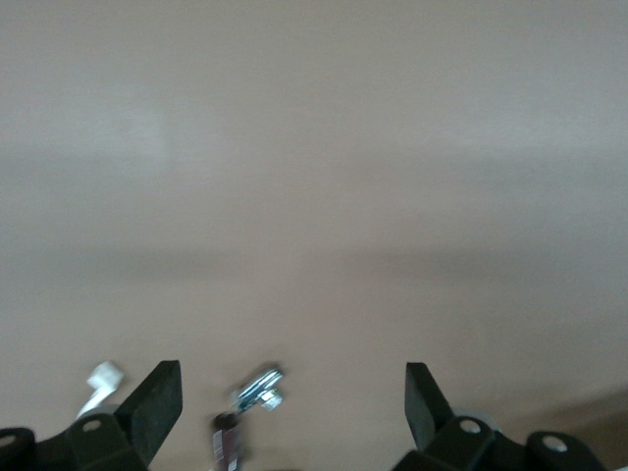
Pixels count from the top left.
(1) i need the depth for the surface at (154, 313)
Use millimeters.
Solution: 397
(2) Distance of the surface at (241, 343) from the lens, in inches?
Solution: 15.9
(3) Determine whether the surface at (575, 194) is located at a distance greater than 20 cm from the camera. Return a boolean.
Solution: True
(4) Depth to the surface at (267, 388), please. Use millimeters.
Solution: 399
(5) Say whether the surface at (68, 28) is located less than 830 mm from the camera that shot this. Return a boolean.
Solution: True
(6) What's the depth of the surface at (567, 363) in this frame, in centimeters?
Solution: 41.5
